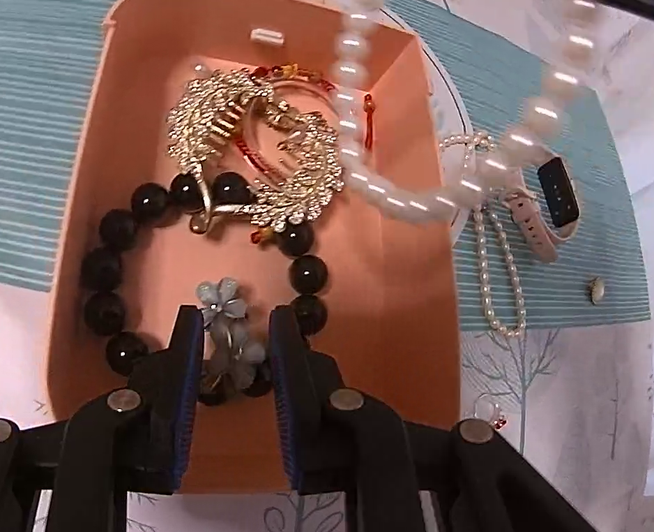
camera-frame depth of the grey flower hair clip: 13.9 cm
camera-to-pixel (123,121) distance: 14.4 cm
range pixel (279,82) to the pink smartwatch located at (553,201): 18.3 cm
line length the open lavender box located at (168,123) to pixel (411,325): no open lavender box in view
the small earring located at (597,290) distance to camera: 24.7 cm
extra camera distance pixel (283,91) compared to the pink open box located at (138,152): 3.4 cm
